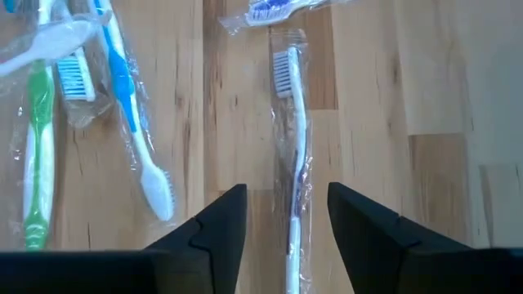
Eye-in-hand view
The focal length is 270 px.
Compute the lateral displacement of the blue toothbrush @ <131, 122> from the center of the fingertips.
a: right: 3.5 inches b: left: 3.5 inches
b: left: 3.5 inches
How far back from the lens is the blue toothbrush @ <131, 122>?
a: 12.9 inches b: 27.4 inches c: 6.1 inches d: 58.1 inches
c: 6.1 inches
